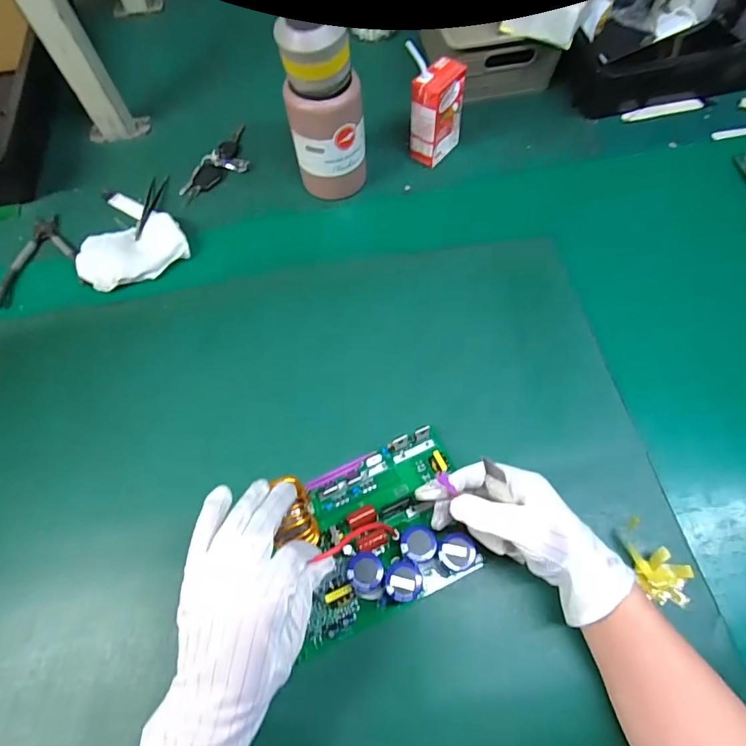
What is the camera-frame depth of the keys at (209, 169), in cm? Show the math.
Opposite edges: (178, 194), (241, 144)
Actual span across the view ≈ 11.3 cm
Span in pixels = √((241 - 178)² + (194 - 144)²) = 80 px
Focal length ≈ 460 px
Depth = focal length × actual span / span in pixels = 460 × 11.3 / 80 = 65.0 cm
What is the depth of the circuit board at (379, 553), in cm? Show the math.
Opposite edges: (277, 533), (449, 470)
Actual span across the view ≈ 16.1 cm
Span in pixels = √((449 - 277)² + (533 - 470)²) = 183 px
Depth = focal length × actual span / span in pixels = 460 × 16.1 / 183 = 40.5 cm
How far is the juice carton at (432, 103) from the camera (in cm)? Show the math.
Opposite edges: (413, 42), (417, 162)
Actual span across the view ≈ 15.5 cm
Span in pixels = √((417 - 413)² + (162 - 42)²) = 120 px
Depth = focal length × actual span / span in pixels = 460 × 15.5 / 120 = 59.4 cm
